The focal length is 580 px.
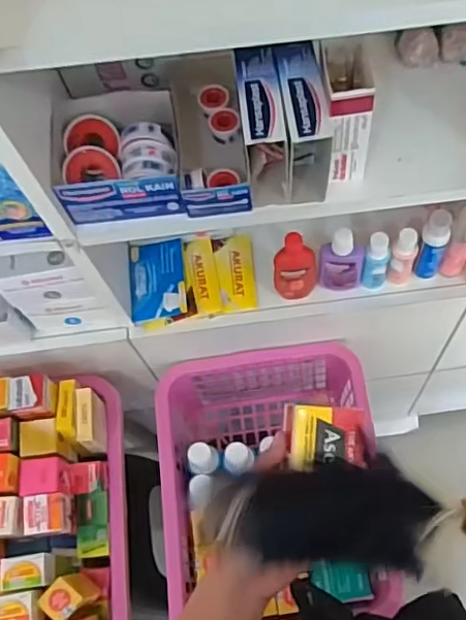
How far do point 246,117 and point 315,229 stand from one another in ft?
1.093

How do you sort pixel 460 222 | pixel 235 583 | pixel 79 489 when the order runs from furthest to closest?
pixel 79 489 → pixel 460 222 → pixel 235 583

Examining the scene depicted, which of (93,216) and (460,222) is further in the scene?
(460,222)

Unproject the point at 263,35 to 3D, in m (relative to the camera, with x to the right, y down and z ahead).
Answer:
(0.036, -0.263, 0.614)

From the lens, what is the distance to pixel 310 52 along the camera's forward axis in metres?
0.599

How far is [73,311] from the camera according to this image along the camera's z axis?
81.2 cm

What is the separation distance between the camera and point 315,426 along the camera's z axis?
415 mm

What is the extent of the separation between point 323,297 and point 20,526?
0.504 metres

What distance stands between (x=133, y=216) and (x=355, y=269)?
0.297 meters

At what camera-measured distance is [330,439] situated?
41.7cm

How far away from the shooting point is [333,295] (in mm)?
833

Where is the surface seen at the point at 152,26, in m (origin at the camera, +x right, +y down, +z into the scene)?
(-0.067, -0.252, 0.584)

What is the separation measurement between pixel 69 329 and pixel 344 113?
47.9 cm

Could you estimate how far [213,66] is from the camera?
697mm

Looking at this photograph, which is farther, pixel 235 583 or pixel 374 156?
pixel 374 156

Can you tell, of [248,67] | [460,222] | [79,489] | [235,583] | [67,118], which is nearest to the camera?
[235,583]

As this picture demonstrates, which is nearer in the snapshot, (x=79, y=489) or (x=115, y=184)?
(x=115, y=184)

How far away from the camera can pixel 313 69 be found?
0.585 metres

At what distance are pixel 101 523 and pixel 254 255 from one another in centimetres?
43.4

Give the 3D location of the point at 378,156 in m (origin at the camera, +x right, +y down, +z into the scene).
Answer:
(0.161, -0.163, 0.645)

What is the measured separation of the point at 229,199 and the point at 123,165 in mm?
110

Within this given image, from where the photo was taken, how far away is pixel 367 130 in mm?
574

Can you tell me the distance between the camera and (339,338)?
900 mm
